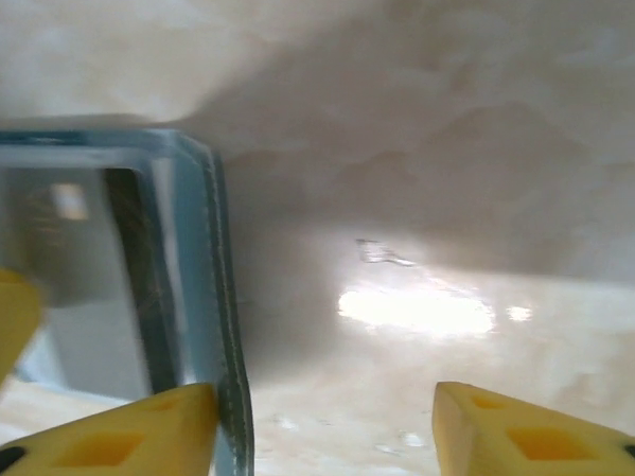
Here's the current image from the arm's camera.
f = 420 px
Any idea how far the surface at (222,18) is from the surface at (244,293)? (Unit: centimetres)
8.4 centimetres
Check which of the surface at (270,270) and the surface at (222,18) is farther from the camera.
The surface at (270,270)
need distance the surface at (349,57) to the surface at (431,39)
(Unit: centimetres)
2.2 centimetres
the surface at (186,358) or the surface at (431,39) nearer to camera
The surface at (431,39)
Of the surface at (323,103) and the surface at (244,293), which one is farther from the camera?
The surface at (244,293)
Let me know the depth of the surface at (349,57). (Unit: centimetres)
11.2 centimetres
